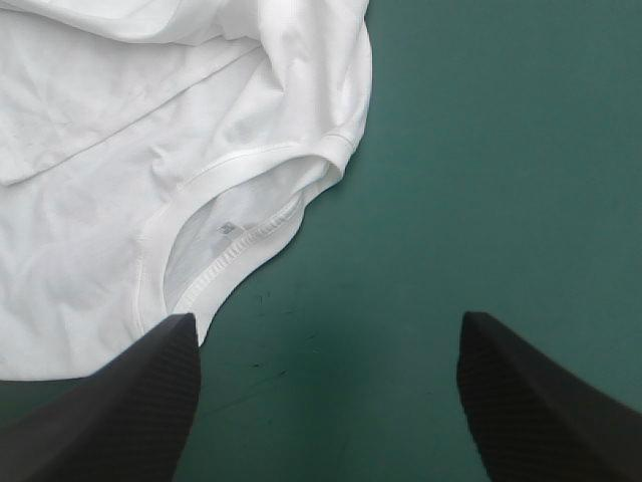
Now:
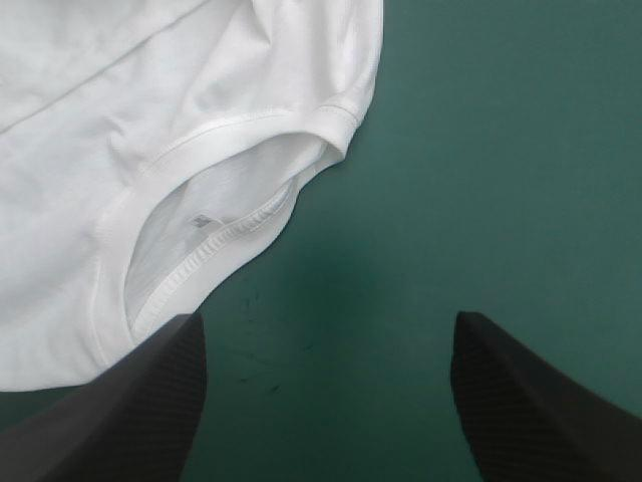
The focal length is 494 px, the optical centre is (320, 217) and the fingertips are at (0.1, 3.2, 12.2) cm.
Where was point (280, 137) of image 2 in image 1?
[291, 161]
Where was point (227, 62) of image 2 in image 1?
[249, 106]
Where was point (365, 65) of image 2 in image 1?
[358, 106]
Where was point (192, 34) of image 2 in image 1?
[221, 86]
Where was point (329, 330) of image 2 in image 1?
[331, 322]
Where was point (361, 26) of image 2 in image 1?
[355, 78]
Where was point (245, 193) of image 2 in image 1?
[262, 206]
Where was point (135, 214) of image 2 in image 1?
[172, 224]
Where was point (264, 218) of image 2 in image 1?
[279, 223]
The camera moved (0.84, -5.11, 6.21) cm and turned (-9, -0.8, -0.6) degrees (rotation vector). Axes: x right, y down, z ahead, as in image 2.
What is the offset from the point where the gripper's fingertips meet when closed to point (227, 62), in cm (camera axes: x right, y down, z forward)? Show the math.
Same point in image 1: (249, 106)
Lens distortion: small
Corrected for the turn = (249, 106) rotated by (9, 0.8, 0.6) degrees = (254, 20)
Disparity in y = 20 - 62 = -42 px
Pixels from centre = 20 - 217 = -197 px
Depth = (focal length * move down - pixels from centre * move ahead) / disparity = (494 * (-5.11) - (-197) * 6.21) / (-42) = (-2524.34 - (-1223.37)) / (-42) = -1300.97 / (-42) = 31.0 cm
Right of the camera = (x - centre x) * depth / focal length = (227 - 320) * 31.0 / 494 = -5.8 cm
Down from the camera = (y - centre y) * depth / focal length = (62 - 217) * 31.0 / 494 = -9.7 cm
Offset = (right, down, depth) - fingertips = (-5.8, -9.7, 31.0) - (0.1, 3.2, 12.2) = (-5.9, -12.9, 18.8) cm
Between the fingers? no
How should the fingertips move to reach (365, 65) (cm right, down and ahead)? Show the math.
Same point in image 1: (358, 106)
Lens distortion: small
Corrected for the turn = (358, 106) rotated by (9, 0.8, 0.6) degrees = (369, 21)
Disparity in y = 21 - 65 = -44 px
Pixels from centre = 21 - 217 = -196 px
Depth = (focal length * move down - pixels from centre * move ahead) / disparity = (494 * (-5.11) - (-196) * 6.21) / (-44) = (-2524.34 - (-1217.16)) / (-44) = -1307.18 / (-44) = 29.7 cm
Right of the camera = (x - centre x) * depth / focal length = (365 - 320) * 29.7 / 494 = 2.7 cm
Down from the camera = (y - centre y) * depth / focal length = (65 - 217) * 29.7 / 494 = -9.1 cm
Offset = (right, down, depth) - fingertips = (2.7, -9.1, 29.7) - (0.1, 3.2, 12.2) = (2.6, -12.3, 17.5) cm
Between the fingers? no
